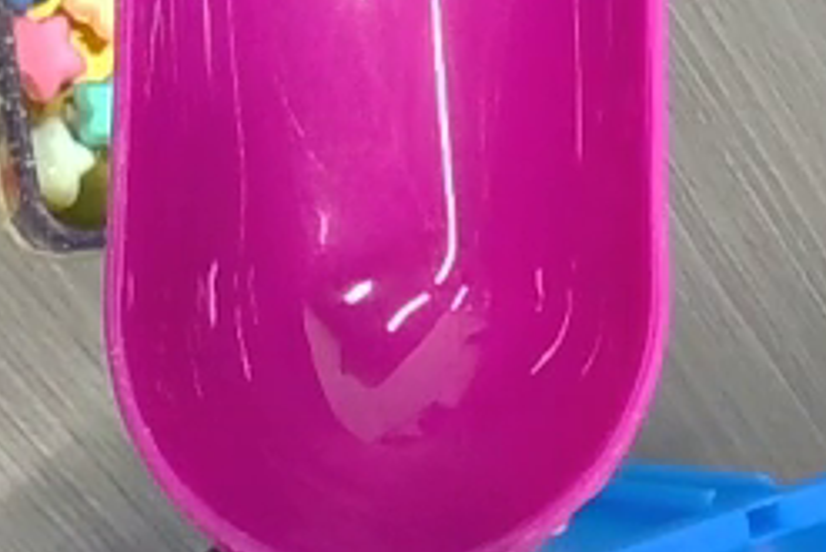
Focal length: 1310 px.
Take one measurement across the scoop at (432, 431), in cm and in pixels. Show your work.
Real size: about 4.7 cm
Edges: (132, 431), (633, 431)
Apparent size = 633 - 132 = 501 px
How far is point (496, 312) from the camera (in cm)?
13.9
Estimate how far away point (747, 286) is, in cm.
47.3
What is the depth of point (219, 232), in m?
0.135
